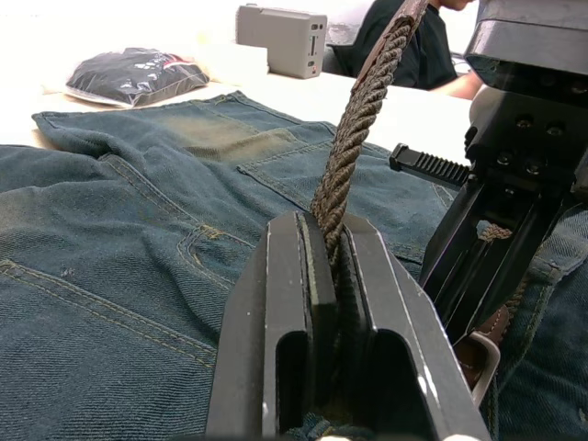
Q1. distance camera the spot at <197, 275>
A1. 0.192m

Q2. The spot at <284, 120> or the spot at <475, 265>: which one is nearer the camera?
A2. the spot at <475, 265>

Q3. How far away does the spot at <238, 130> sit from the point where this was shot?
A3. 0.447m

